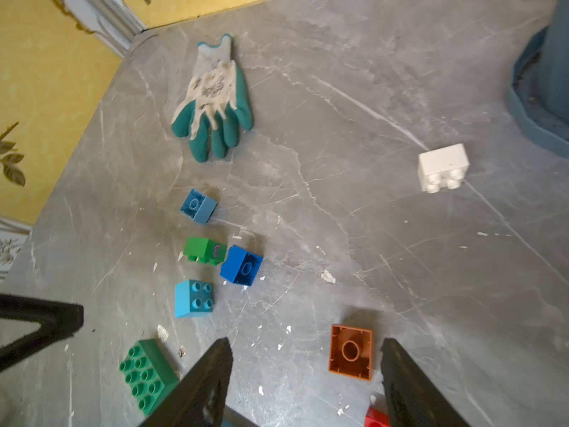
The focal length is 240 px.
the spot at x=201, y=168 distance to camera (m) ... 0.359
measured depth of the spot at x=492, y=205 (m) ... 0.189
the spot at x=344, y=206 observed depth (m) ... 0.245
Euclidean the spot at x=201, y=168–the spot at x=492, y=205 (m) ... 0.343
